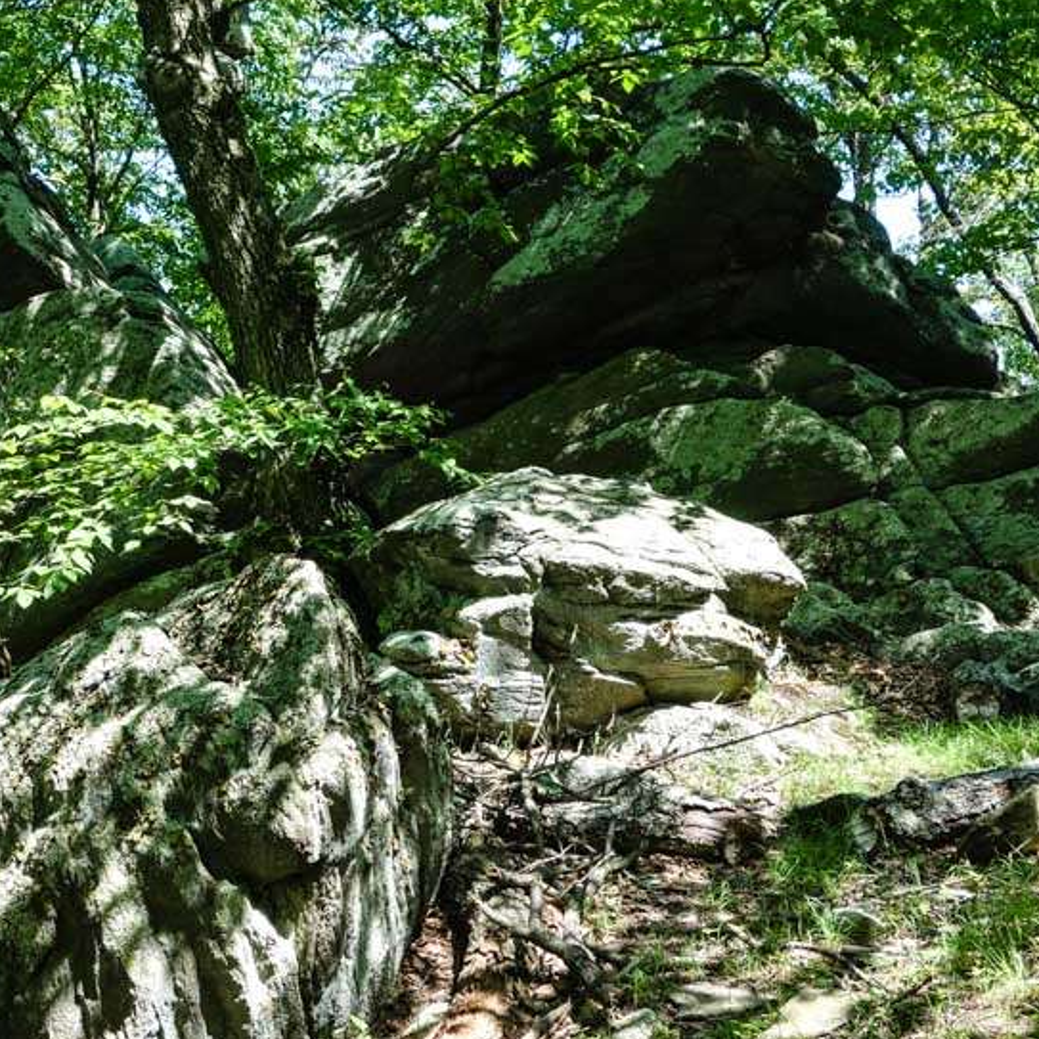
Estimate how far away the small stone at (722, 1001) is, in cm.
455.1
